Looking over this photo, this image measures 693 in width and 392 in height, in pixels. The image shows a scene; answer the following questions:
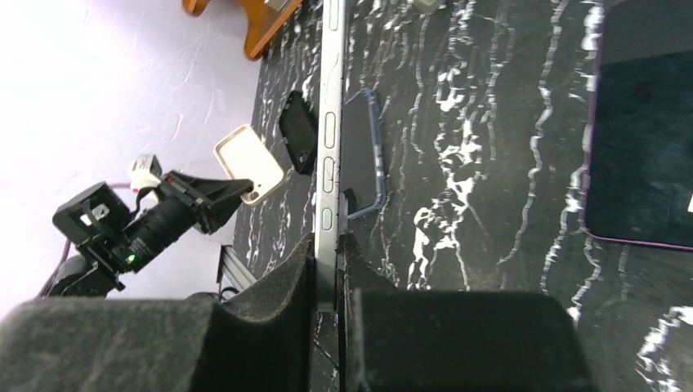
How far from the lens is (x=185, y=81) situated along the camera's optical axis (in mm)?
760

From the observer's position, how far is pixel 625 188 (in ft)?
0.66

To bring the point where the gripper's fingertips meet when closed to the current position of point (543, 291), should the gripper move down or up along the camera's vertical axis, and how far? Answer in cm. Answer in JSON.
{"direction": "down", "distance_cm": 4.6}

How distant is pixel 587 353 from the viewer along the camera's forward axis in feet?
0.70

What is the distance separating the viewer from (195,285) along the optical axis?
85.1 centimetres

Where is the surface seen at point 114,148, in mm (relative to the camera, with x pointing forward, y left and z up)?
(714, 475, 105)

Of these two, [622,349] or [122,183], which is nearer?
[622,349]

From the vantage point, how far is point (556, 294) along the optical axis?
0.763 ft

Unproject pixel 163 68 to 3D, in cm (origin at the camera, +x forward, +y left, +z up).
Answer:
(73.5, 38.4, 27.5)

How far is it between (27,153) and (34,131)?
0.04 m

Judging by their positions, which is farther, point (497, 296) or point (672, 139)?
point (672, 139)

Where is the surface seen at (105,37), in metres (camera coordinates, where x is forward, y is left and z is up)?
(0.676, 0.466, 0.312)

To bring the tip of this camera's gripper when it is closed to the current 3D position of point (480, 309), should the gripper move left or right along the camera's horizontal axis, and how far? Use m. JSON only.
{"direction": "right", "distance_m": 0.020}

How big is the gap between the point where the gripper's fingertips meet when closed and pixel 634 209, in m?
0.17

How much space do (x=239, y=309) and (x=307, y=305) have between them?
19 mm

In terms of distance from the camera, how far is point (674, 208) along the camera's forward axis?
0.598 ft

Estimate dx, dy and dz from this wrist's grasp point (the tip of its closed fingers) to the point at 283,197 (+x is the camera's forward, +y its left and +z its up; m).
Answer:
(0.460, 0.101, 0.022)

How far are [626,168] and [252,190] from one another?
18.60 inches

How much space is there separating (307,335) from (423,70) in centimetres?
32.9

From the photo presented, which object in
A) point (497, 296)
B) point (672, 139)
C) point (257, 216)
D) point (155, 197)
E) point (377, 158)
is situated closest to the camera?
point (497, 296)

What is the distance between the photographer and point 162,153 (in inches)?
30.01

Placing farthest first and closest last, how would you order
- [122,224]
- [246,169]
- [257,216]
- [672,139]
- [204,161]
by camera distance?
[204,161], [257,216], [246,169], [122,224], [672,139]

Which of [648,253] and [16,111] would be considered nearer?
[648,253]

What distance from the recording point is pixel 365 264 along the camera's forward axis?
0.11 m

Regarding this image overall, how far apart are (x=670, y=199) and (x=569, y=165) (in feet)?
0.20

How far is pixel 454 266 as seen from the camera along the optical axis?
30.2cm

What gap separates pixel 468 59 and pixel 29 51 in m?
0.75
